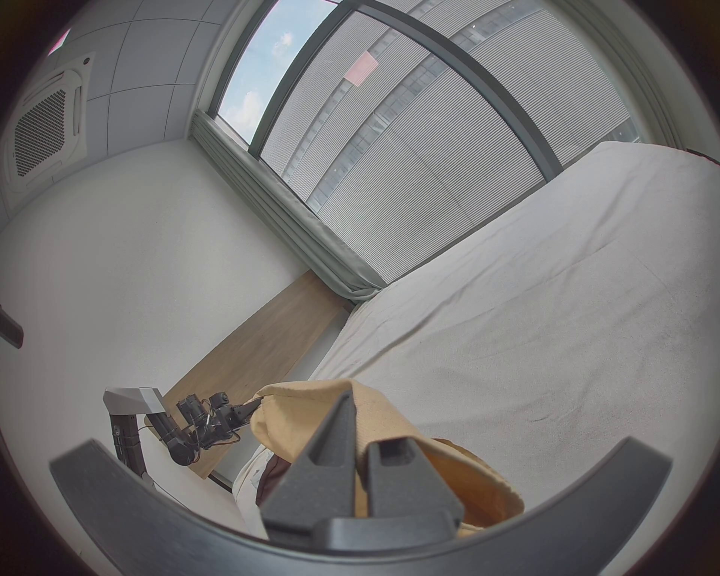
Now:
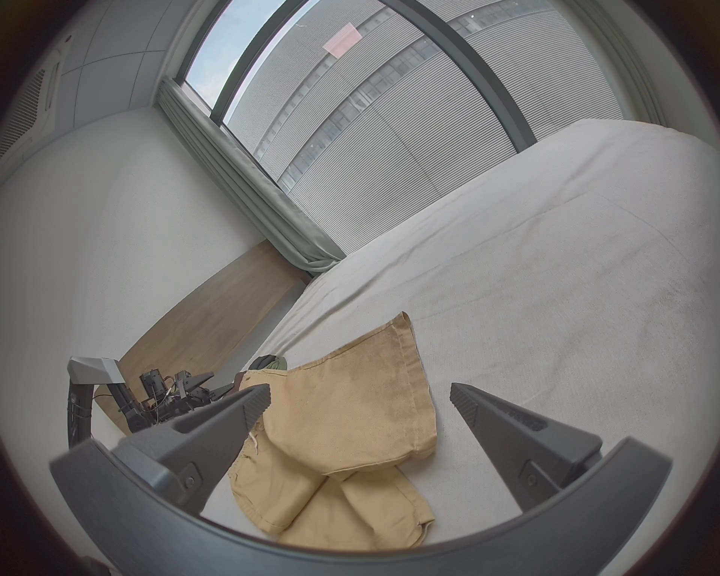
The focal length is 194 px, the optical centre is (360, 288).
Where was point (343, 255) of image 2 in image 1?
[384, 284]
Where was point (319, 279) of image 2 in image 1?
[363, 307]
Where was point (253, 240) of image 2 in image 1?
[298, 271]
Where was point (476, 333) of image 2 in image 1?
[531, 369]
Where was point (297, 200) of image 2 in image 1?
[339, 233]
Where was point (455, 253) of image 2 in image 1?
[507, 297]
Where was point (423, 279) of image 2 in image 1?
[481, 321]
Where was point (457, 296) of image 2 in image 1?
[514, 339]
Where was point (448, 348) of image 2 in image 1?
[512, 381]
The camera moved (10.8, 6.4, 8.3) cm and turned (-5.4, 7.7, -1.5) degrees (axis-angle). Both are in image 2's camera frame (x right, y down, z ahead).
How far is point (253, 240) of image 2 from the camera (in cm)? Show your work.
In image 1: (298, 271)
Lens distortion: too large to triangulate
Depth by eye ~ 128.8 cm
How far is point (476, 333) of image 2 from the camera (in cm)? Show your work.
In image 1: (531, 369)
Lens distortion: too large to triangulate
Depth by eye ~ 20.9 cm
